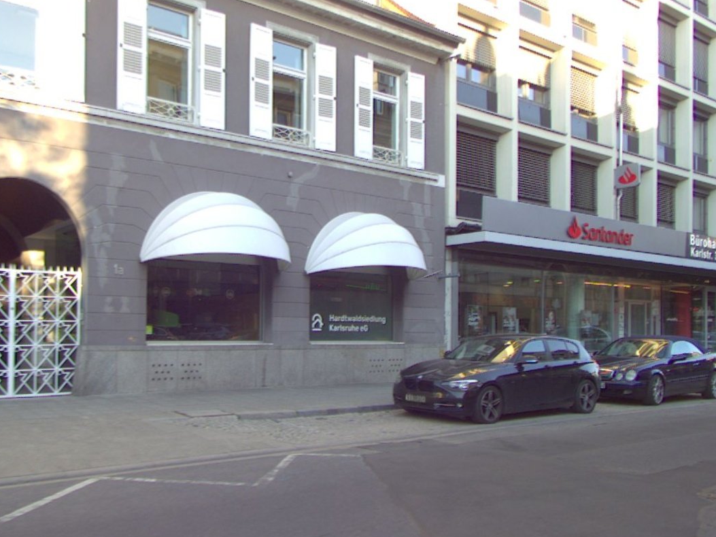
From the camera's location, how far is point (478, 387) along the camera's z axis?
11026 millimetres

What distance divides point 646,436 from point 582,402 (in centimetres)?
273

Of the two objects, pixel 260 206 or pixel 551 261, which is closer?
pixel 260 206

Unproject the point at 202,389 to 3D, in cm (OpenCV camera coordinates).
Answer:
(-296, 223, 1260)

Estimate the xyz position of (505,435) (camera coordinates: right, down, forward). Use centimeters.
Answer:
(199, 223, 974)

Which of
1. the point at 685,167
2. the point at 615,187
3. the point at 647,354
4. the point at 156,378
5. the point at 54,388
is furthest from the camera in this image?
the point at 685,167

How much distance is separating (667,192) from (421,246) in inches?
535

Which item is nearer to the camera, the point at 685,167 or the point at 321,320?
the point at 321,320

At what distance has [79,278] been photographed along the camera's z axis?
1155 cm

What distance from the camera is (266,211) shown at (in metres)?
13.6

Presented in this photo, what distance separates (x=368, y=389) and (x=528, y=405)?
3.40 metres

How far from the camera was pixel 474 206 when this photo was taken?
19.4 meters

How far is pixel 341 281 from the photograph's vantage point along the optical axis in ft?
65.5

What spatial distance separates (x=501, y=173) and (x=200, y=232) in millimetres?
11009

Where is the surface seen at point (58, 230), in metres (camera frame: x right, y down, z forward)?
(-6.34, -0.82, 13.60)

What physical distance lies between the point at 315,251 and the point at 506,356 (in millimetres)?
4760

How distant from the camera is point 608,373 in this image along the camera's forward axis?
14.8 meters

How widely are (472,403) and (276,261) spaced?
5186 mm

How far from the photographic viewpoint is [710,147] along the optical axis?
97.0ft

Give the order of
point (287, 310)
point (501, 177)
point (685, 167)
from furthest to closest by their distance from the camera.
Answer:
1. point (685, 167)
2. point (501, 177)
3. point (287, 310)

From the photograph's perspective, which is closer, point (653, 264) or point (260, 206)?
point (260, 206)

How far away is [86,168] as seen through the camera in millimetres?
11513

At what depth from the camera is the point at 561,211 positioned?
19.6 meters
